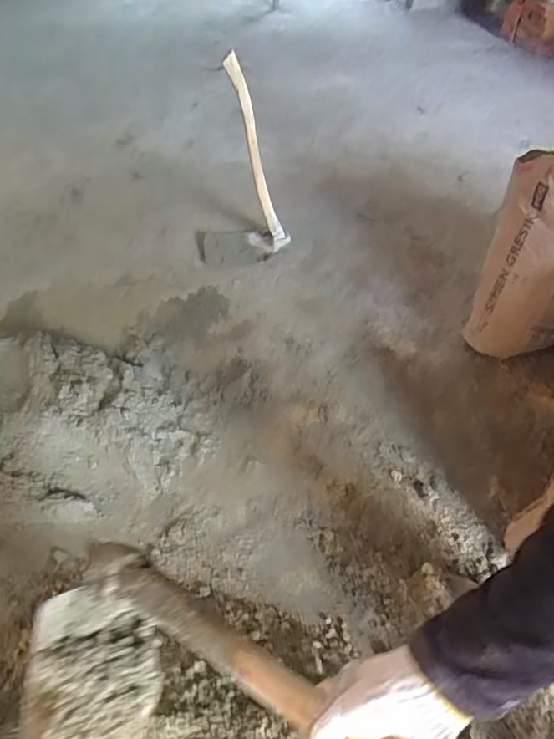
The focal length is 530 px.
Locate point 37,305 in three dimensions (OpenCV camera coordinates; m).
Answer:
(-0.688, -0.184, 1.510)

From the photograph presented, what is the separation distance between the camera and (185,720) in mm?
751

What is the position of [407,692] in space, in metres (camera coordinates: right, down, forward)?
(0.101, 0.250, 0.431)

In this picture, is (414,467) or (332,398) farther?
(332,398)

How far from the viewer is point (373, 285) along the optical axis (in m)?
1.650

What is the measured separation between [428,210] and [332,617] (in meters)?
1.506

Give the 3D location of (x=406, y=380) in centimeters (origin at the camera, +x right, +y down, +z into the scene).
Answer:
(33.4, 2.8, 138.6)

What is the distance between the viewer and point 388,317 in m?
1.548

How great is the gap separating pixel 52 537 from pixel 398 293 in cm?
113.8

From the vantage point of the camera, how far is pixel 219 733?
745mm

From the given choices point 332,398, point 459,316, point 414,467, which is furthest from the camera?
point 459,316

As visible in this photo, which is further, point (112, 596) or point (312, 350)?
point (312, 350)

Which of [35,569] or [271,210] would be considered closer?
[35,569]

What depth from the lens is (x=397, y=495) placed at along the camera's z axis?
116.3 centimetres

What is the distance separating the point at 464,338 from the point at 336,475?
1.902 feet

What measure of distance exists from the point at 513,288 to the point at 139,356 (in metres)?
0.938

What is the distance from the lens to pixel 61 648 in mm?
636

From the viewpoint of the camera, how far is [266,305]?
1550mm

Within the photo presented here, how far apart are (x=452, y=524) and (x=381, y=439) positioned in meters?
0.237

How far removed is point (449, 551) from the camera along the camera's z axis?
1083 mm

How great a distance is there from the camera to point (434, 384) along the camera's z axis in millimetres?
1372

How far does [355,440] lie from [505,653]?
2.785ft

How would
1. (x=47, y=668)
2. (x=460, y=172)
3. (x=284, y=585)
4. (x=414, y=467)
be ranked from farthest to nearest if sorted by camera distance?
1. (x=460, y=172)
2. (x=414, y=467)
3. (x=284, y=585)
4. (x=47, y=668)
